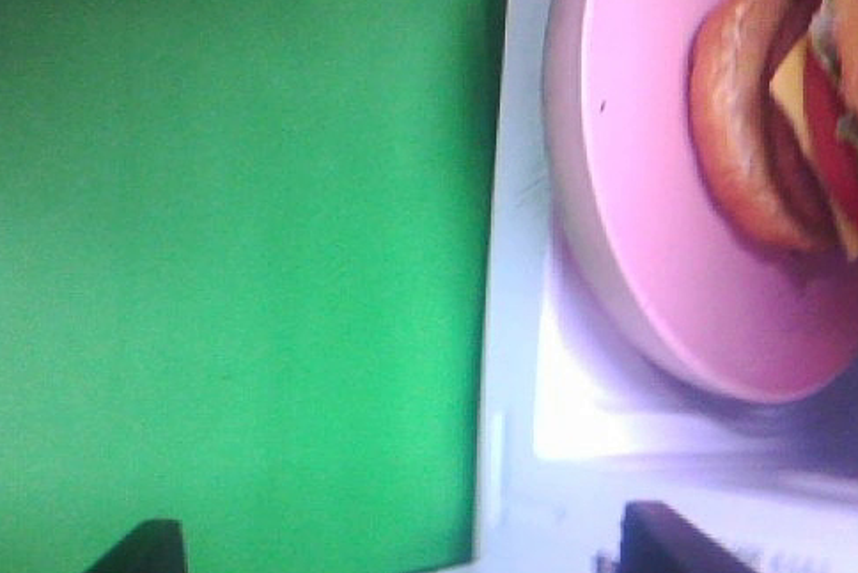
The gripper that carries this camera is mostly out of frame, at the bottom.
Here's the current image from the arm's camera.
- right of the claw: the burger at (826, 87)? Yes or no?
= yes
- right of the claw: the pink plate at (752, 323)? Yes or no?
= yes
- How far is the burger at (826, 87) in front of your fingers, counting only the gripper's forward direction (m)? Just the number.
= 0.201
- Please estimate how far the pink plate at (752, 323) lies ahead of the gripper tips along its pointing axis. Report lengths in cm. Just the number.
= 20.1
